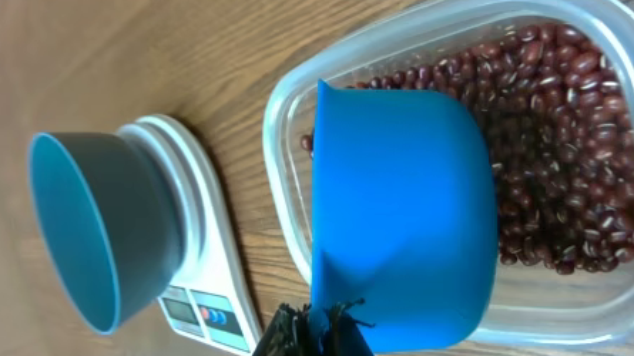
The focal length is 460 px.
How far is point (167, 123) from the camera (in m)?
0.385
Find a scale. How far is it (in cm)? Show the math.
Position in the image: (207, 306)
Edges: (154, 115), (219, 348)
Size in the image = √((219 - 154)² + (348 - 115)²) = 242 px
Actual size ≈ 22.0 cm
Depth = focal length × actual size / size in the image = 460 × 22.0 / 242 = 41.8 cm
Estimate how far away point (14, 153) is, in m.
0.824
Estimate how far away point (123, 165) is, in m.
0.337
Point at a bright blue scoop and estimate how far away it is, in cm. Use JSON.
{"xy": [406, 279], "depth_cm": 10.8}
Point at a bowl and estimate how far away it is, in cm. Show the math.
Position in the image: (99, 190)
Edges: (75, 133), (140, 308)
Size in the image = √((140 - 75)² + (308 - 133)²) = 187 px
Actual size ≈ 13.8 cm
Depth = focal length × actual size / size in the image = 460 × 13.8 / 187 = 33.9 cm
